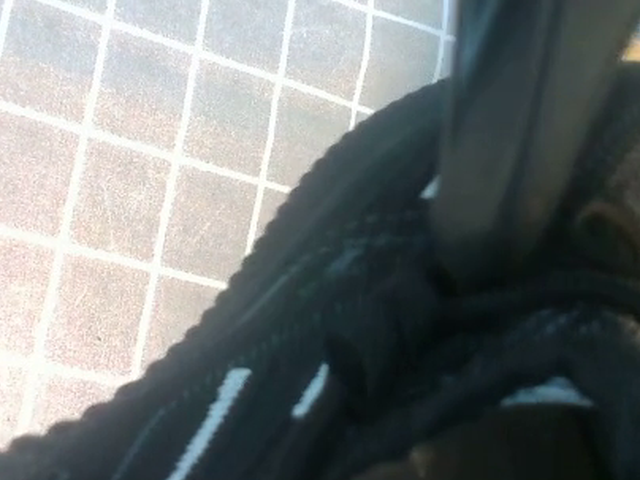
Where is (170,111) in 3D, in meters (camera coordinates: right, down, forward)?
(-0.063, -0.054, 0.400)

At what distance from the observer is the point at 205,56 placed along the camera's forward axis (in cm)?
41.1

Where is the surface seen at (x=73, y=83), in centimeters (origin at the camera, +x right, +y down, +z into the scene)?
(-9.9, -6.3, 38.4)

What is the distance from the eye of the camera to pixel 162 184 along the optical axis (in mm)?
394

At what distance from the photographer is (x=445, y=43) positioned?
1.537ft

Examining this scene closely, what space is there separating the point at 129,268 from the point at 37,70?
3.39 inches

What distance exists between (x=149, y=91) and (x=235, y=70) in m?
0.041

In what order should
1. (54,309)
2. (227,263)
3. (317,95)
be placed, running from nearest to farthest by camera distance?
(54,309)
(227,263)
(317,95)

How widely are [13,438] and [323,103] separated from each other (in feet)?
0.648

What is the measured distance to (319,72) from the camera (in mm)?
436

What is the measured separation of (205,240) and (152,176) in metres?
0.034

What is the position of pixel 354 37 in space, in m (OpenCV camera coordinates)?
(0.015, -0.093, 0.447)

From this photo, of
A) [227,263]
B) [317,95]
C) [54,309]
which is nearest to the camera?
[54,309]

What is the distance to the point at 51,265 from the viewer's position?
368 millimetres

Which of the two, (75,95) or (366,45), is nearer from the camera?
(75,95)

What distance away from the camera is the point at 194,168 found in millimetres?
401

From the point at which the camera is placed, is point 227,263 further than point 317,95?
No

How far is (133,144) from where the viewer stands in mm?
391

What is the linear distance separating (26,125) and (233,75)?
93 millimetres

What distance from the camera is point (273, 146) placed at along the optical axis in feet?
1.376

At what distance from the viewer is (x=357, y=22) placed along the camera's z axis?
44.9cm

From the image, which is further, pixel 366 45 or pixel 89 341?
pixel 366 45

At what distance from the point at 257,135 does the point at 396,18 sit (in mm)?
96
